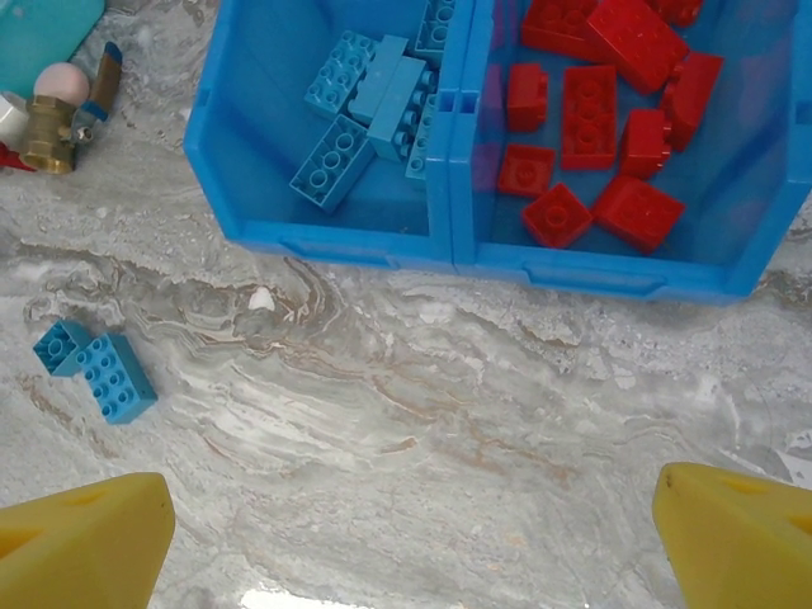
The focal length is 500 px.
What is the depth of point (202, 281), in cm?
38.6
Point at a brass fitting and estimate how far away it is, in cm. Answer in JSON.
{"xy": [46, 151], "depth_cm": 41.3}
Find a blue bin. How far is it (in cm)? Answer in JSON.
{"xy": [742, 178], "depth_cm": 24.6}
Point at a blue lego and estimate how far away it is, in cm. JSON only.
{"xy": [117, 379], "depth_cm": 36.4}
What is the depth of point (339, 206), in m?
0.37
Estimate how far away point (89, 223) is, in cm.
42.3
